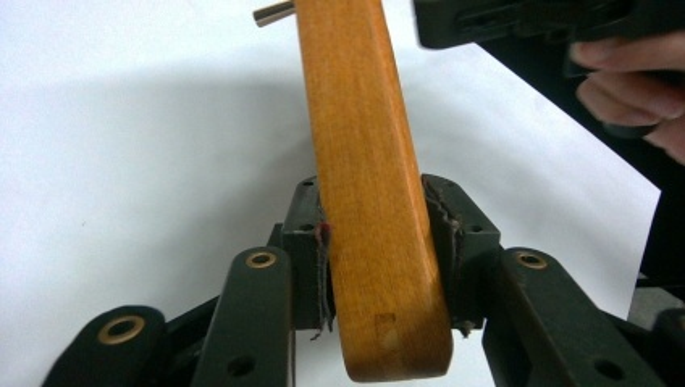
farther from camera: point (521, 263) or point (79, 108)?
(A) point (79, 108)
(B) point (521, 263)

A

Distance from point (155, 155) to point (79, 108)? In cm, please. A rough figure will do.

5 centimetres

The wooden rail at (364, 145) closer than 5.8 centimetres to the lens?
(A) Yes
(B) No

B

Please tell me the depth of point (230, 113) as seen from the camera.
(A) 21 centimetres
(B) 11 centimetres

A

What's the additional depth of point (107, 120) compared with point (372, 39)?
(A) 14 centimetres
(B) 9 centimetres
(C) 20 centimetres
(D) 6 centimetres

B

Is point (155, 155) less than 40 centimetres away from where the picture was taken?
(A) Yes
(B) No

A

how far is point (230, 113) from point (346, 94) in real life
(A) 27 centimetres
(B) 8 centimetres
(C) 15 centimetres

C

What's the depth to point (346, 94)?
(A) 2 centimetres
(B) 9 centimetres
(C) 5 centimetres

B

